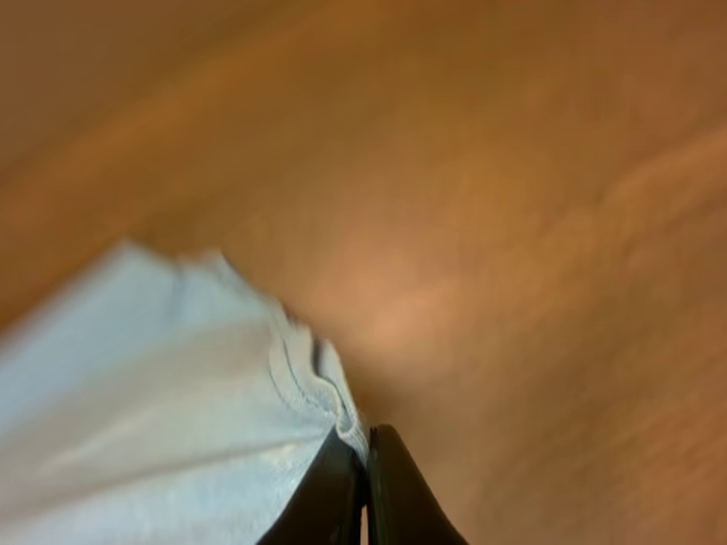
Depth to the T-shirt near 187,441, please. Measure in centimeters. That's 45.6 centimeters.
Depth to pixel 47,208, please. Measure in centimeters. That's 56.4 centimeters.
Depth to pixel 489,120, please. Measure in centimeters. That's 50.5 centimeters.
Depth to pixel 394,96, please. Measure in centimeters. That's 52.9 centimeters.
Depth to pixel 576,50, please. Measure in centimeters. That's 50.9 centimeters.
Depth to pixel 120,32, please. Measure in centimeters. That's 49.3 centimeters.
